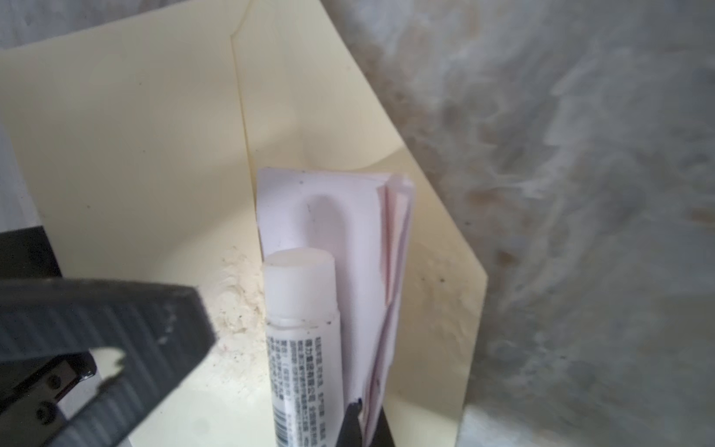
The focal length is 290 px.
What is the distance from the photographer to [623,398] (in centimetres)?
7.2

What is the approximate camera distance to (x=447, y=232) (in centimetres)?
9.0

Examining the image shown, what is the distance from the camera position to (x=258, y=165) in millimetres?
113

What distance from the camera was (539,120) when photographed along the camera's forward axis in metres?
0.076

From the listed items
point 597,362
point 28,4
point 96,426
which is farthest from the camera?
point 28,4

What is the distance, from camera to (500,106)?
0.080 m

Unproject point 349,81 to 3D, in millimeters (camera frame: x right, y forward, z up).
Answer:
(-3, 98, 42)

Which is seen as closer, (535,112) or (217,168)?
(535,112)

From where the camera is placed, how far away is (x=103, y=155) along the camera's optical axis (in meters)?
0.131

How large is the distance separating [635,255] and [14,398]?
18.2 centimetres

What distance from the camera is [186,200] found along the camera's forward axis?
0.403 feet

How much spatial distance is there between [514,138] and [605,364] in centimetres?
6.0

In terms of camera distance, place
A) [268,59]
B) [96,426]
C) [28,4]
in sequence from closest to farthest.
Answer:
1. [96,426]
2. [268,59]
3. [28,4]

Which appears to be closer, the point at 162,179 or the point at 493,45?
the point at 493,45

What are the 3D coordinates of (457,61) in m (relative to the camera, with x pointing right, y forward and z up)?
(0.027, 0.084, 0.041)

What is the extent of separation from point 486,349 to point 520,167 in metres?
0.051

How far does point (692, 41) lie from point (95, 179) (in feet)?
0.646

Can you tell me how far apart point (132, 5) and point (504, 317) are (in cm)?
21.7

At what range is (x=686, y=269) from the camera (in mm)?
65

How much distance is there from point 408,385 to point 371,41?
0.106 metres

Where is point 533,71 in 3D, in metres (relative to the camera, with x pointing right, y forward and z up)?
(0.044, 0.076, 0.035)

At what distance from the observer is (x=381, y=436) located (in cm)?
6.9

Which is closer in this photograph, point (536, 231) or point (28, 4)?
point (536, 231)
